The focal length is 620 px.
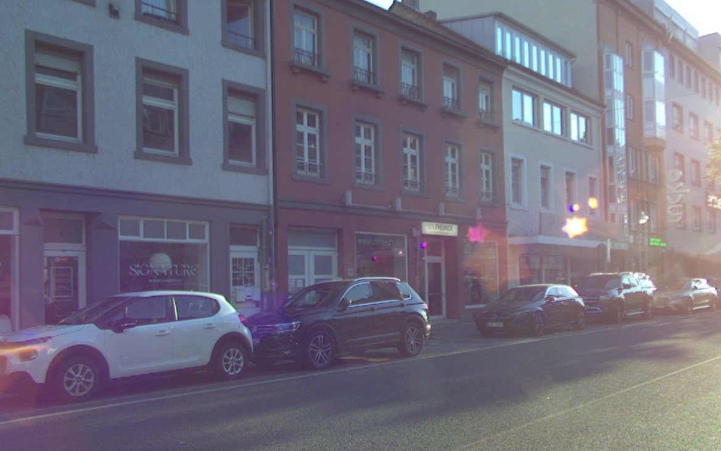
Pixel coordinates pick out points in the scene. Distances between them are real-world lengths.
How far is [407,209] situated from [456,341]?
503cm

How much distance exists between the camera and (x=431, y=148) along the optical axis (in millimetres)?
21769

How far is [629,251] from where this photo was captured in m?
31.6

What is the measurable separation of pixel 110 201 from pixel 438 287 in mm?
13205

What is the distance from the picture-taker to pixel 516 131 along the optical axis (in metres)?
26.3

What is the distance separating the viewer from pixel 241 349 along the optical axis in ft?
32.9

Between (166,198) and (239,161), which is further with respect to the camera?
(239,161)

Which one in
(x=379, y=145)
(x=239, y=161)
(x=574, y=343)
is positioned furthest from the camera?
(x=379, y=145)

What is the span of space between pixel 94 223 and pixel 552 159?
21391 mm

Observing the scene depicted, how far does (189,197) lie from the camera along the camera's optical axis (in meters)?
14.4

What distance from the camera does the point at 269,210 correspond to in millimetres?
16108

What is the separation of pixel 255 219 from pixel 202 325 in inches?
259

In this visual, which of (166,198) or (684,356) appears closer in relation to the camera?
(684,356)

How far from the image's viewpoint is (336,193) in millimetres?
18109

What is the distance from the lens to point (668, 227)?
38930mm

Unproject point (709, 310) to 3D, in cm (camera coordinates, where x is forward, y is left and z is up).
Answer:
(2900, -1564, -374)

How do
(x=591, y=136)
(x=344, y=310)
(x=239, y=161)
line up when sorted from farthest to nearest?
(x=591, y=136) > (x=239, y=161) > (x=344, y=310)

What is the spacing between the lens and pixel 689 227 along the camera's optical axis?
42.3m

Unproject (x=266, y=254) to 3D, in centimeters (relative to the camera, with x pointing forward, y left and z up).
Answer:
(1296, 200, -60)

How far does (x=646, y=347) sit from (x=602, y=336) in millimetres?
3439

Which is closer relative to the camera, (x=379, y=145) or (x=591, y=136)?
(x=379, y=145)

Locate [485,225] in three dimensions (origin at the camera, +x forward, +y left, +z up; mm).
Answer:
(23908, -4712, -45)

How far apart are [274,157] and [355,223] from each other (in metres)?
3.52
